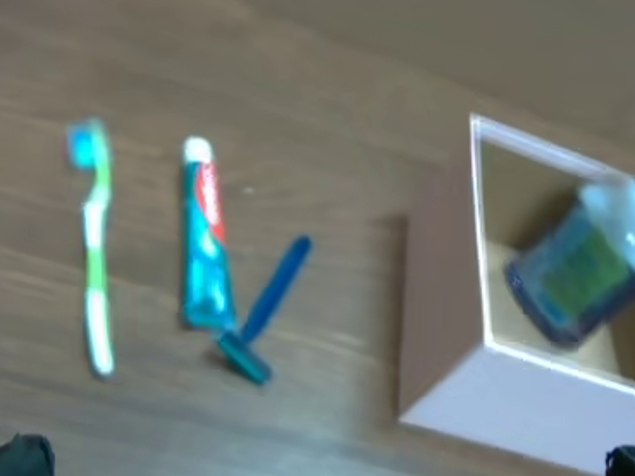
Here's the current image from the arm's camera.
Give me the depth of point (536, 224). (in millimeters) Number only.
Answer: 439
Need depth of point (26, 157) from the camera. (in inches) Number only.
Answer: 15
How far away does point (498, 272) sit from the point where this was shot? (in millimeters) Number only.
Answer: 444
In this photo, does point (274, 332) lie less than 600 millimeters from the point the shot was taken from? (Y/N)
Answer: Y.
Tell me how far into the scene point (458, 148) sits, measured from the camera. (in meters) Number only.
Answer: 0.38
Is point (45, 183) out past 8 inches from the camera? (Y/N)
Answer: Y.
